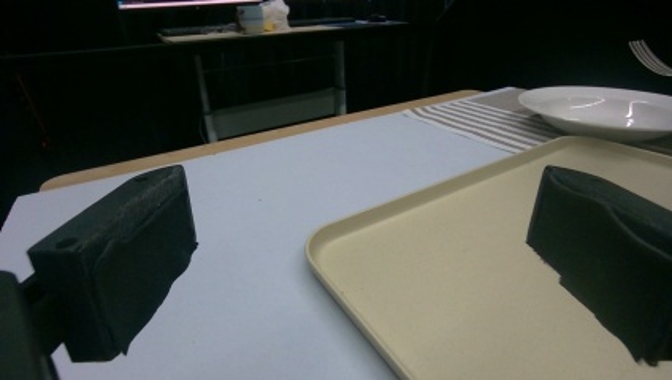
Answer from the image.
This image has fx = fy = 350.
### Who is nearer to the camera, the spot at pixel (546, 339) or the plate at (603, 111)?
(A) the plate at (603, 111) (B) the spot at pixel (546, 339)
(B) the spot at pixel (546, 339)

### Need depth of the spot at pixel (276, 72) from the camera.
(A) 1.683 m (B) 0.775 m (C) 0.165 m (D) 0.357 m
(A) 1.683 m

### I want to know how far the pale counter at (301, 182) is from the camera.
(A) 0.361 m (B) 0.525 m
(A) 0.361 m

